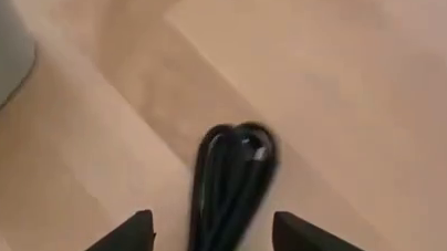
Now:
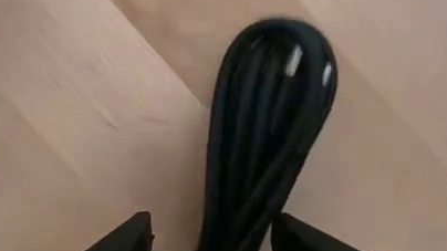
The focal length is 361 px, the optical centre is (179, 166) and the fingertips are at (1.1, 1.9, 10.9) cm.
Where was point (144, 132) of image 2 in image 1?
[157, 193]
